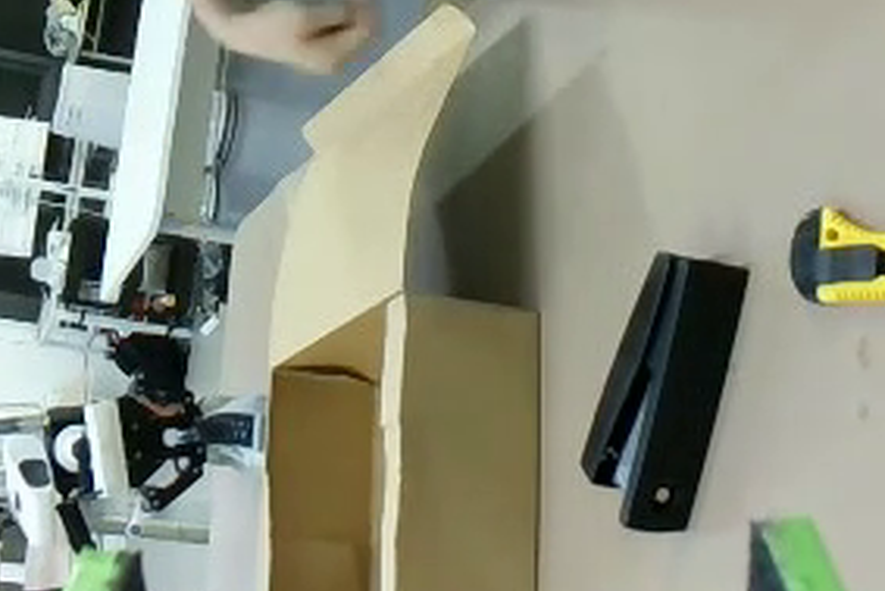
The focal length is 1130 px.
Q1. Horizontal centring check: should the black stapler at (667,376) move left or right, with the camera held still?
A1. Left

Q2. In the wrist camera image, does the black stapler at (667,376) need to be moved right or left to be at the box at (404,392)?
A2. Left

